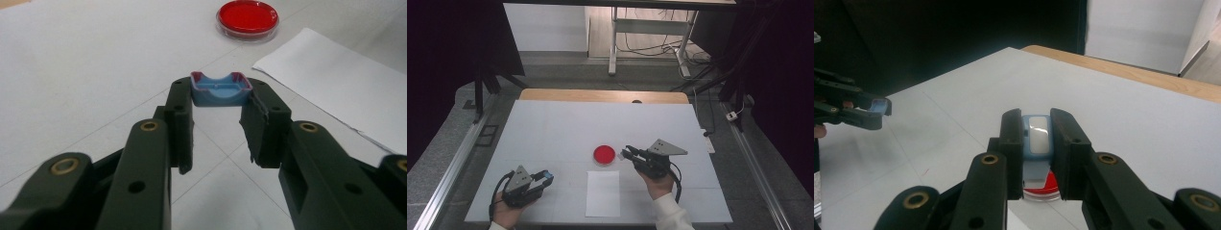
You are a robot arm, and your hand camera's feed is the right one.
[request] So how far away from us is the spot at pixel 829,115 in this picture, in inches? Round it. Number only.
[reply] 9
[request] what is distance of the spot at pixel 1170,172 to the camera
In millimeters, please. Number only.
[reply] 230
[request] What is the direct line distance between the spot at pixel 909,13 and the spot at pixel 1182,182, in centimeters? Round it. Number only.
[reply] 107
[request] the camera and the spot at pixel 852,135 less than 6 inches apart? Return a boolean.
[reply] false
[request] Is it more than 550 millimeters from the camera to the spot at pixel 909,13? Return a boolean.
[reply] true
